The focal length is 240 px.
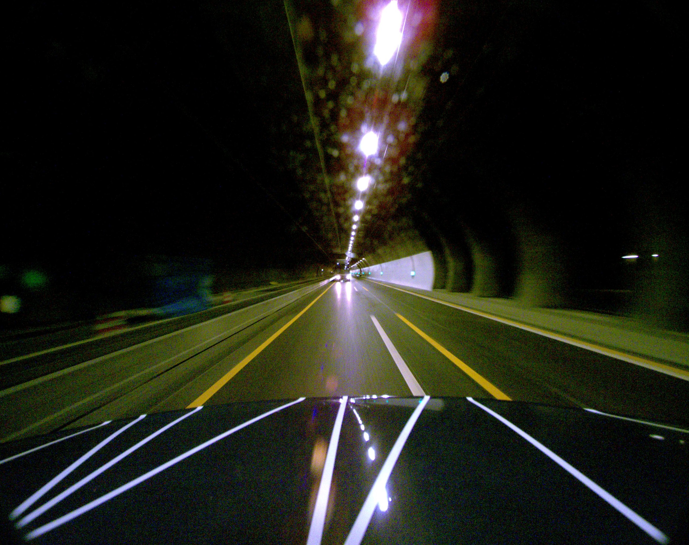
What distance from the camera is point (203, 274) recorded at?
434 inches

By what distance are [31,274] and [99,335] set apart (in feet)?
13.9

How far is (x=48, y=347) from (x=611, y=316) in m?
14.8

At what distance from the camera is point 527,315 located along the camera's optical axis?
8172 mm

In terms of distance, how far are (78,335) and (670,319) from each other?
48.1ft

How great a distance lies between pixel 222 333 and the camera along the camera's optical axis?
5765 mm

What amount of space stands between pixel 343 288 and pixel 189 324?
16410mm

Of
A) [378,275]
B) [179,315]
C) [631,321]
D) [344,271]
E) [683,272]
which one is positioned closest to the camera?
[683,272]

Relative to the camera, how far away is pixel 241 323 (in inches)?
266

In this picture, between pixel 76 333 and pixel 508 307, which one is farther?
pixel 508 307

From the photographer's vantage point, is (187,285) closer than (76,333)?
No

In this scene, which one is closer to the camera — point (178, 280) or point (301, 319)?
point (301, 319)

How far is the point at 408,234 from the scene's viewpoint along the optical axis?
20123mm

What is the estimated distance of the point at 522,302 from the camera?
28.6ft

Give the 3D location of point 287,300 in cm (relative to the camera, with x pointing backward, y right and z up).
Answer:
(-1203, -289, -127)

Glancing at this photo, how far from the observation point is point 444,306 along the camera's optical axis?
1092 cm

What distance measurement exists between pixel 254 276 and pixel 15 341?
20.9 m

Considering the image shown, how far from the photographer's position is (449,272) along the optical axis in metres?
17.9

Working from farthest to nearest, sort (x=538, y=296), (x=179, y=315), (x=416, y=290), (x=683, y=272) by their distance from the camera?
(x=416, y=290), (x=179, y=315), (x=538, y=296), (x=683, y=272)

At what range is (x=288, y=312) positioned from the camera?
1059 centimetres

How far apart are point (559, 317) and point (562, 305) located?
116cm

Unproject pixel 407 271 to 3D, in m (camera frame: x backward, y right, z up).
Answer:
(-25.73, 6.60, 0.44)

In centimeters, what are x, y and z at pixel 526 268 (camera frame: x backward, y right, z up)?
(-876, 656, 25)
